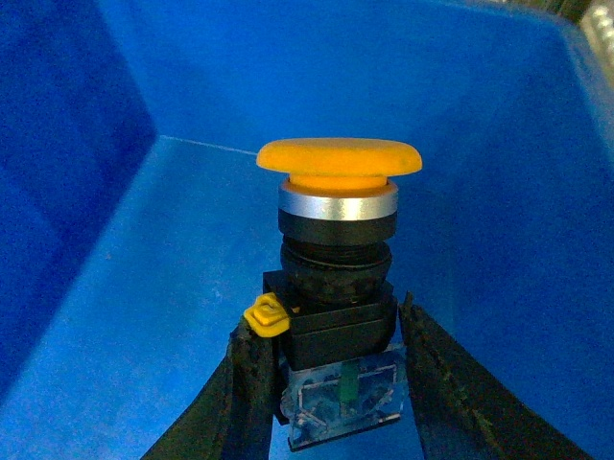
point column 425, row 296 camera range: 11.6 inches
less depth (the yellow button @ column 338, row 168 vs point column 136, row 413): the yellow button @ column 338, row 168
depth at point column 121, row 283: 11.0 inches
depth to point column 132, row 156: 13.5 inches
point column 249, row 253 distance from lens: 12.0 inches
